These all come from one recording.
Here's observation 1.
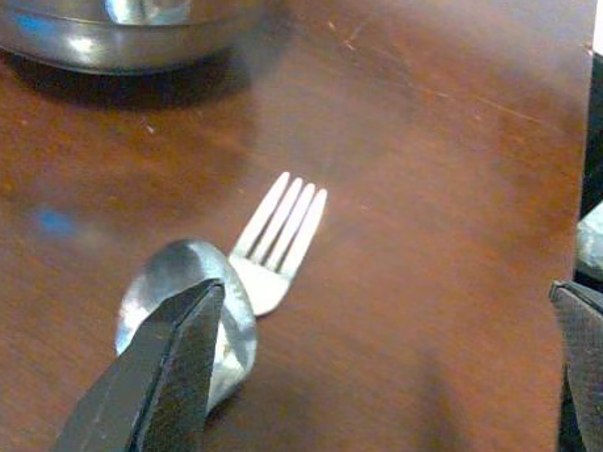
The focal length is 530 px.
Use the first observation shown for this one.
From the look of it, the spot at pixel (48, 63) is nineteen centimetres from the camera.
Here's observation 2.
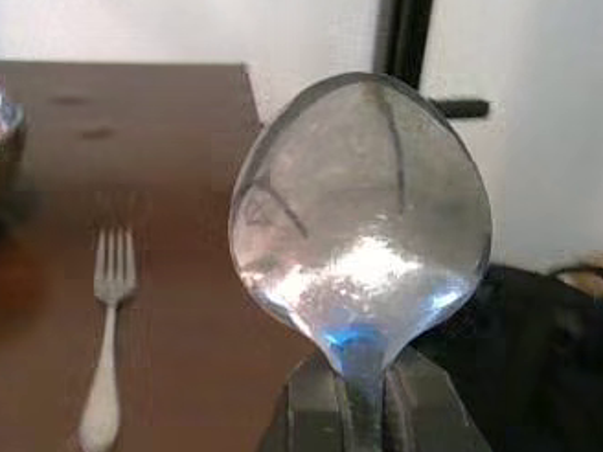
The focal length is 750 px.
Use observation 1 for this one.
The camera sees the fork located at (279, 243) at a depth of nineteen centimetres.
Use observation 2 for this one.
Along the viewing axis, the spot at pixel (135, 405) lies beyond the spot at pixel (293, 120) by eighteen centimetres.
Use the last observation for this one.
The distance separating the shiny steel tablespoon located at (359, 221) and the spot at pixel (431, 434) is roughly four centimetres.
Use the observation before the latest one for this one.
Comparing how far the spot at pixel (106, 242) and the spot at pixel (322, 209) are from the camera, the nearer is the spot at pixel (106, 242).
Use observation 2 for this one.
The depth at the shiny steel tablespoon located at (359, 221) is twelve centimetres.
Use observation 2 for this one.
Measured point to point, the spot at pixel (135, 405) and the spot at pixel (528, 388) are seventy-eight centimetres apart.
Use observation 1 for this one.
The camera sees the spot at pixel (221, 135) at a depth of twenty-two centimetres.
